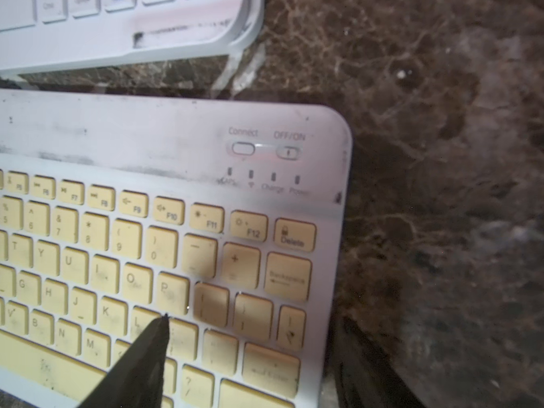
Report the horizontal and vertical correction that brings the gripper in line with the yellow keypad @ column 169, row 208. left: 30 millimetres and up: 33 millimetres
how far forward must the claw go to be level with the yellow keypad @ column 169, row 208 22 millimetres
